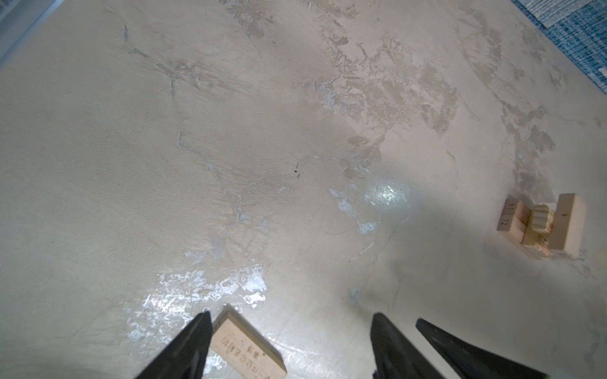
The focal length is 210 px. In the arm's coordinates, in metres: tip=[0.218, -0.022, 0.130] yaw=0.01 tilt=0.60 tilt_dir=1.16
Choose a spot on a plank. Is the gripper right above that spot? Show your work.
Plank: pixel (246, 351)
Spot straight below the gripper: (256, 246)
Error right in the picture ≈ -0.010 m
Error up in the picture ≈ -0.080 m
Picture right, in the arm's axes = (cos(yaw), sin(yaw)) = (cos(0.01), sin(0.01)) = (1.000, 0.010)
Picture up, in the arm's axes = (-sin(yaw), cos(yaw)) = (-0.010, 1.000)
Move = error right × picture right + error up × picture up = -0.010 × (1.000, 0.010) + (-0.080) × (-0.010, 1.000) = (-0.009, -0.080) m
Goal = tip + move = (0.218, -0.022) + (-0.009, -0.080) = (0.209, -0.102) m
Length of the move = √((-0.009)² + (-0.080)²) = 0.081 m
Lined up (within 0.02 m)? 0.081 ≥ 0.02, so no
